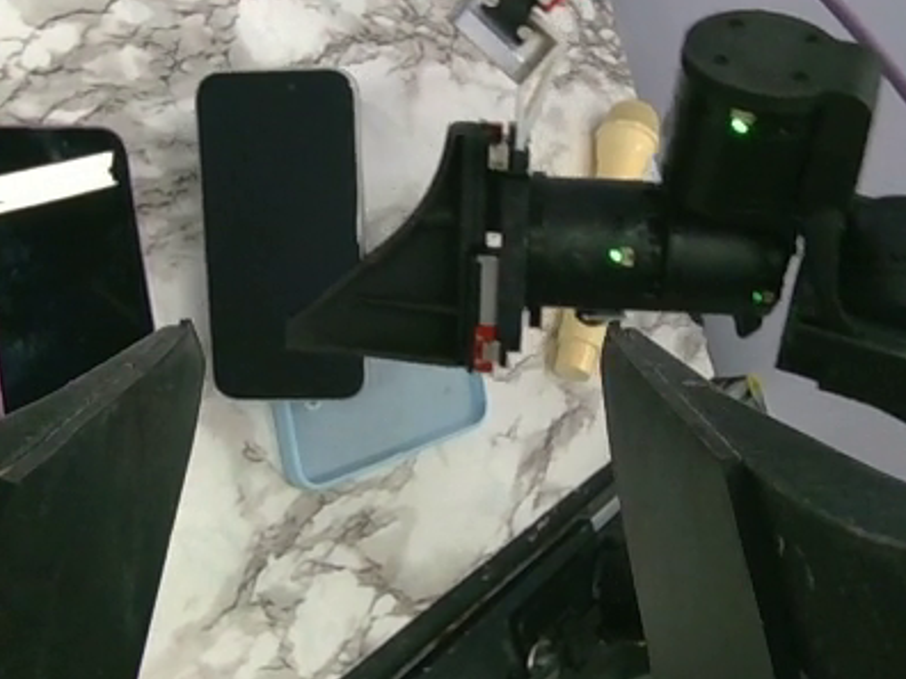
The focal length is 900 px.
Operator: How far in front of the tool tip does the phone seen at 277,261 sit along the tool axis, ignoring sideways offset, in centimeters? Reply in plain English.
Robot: In the gripper's forward direction, the gap from the tips to the phone seen at 277,261 measures 16.9 centimeters.
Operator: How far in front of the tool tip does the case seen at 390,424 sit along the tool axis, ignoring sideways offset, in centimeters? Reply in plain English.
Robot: In the gripper's forward direction, the gap from the tips to the case seen at 390,424 measures 16.1 centimeters.
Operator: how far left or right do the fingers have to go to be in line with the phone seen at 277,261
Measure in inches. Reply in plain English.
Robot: Compared with the fingertips, the phone seen at 277,261 sits off to the side by 2.6 inches to the left.
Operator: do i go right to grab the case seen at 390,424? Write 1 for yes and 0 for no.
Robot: 0
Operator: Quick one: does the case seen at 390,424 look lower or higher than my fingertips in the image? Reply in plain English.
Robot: The case seen at 390,424 is lower in the image.
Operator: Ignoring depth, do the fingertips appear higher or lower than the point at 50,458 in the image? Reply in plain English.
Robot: The fingertips are higher in the image.
